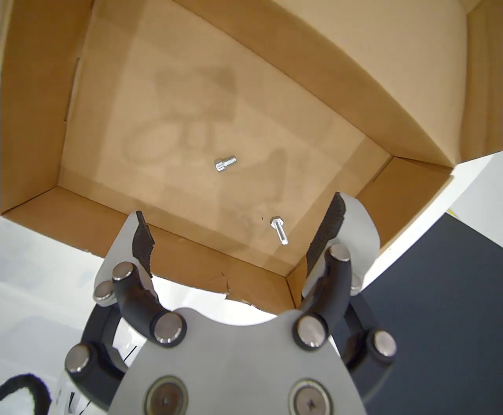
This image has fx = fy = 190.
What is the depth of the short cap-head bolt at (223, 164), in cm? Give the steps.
Physical size ~ 2.3 cm
Opposite edges: (215, 167), (236, 160)
Apparent size = sqrt((236 - 215)**2 + (167 - 160)**2) = 22 px
Distance from the camera = focal length * physical size / apparent size = 190 * 2.3 / 22 = 19.9 cm
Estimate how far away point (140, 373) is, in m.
0.05
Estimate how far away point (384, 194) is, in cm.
18.6
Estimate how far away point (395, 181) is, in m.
0.18
